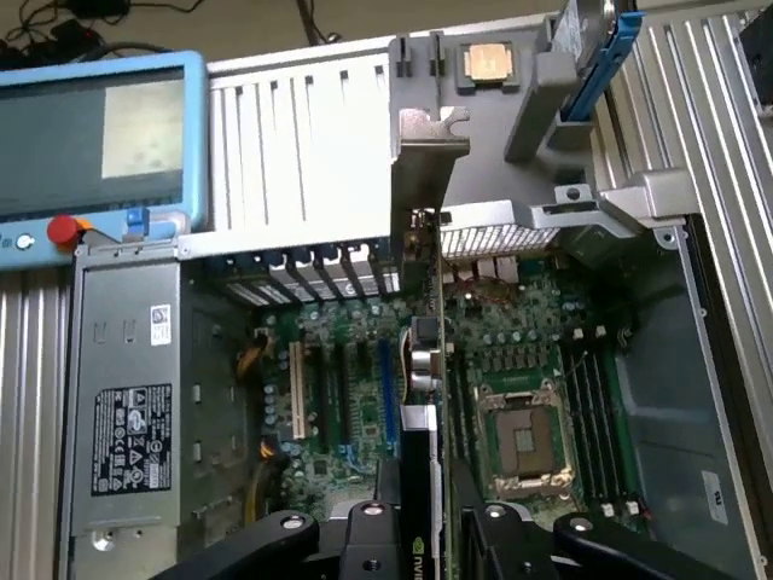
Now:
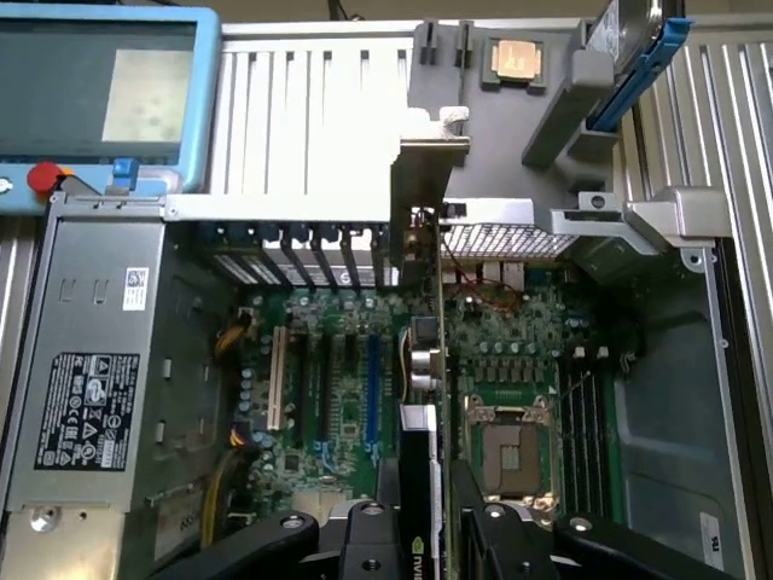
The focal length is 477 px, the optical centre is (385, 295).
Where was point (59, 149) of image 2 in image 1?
[71, 201]
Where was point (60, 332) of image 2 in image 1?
[99, 372]
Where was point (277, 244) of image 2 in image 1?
[282, 267]
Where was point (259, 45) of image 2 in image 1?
[243, 78]
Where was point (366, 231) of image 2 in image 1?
[363, 246]
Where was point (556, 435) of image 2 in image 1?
[565, 414]
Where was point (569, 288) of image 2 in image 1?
[562, 273]
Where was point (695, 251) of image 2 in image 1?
[667, 230]
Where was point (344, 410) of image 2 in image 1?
[363, 413]
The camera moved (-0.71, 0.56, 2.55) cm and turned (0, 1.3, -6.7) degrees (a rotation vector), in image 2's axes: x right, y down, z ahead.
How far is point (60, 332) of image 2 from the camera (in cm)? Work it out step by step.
Same point in image 1: (99, 372)
Lens distortion: small
Without the rotation = (99, 372) rotated by (0, -1.3, 6.7) degrees = (77, 338)
Shift in x = 77 - 60 = 17 px
Pixels from centre = 77 - 385 = -308 px
Depth = (focal length × move right - pixels from centre × move ahead) / shift = (477 × (-0.71) - (-308) × 2.55) / 17 = (-338.67 - (-785.4)) / 17 = 446.73 / 17 = 26.3 cm
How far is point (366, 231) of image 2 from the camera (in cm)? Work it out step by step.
Same point in image 1: (363, 246)
Lens distortion: small
Without the rotation = (363, 246) rotated by (0, -1.3, 6.7) degrees = (358, 243)
Shift in y = 243 - 231 = 12 px
Pixels from centre = 243 - 295 = -52 px
Depth = (focal length × move down - pixels from centre × move ahead) / shift = (477 × 0.56 - (-52) × 2.55) / 12 = (267.12 - (-132.6)) / 12 = 399.72 / 12 = 33.3 cm
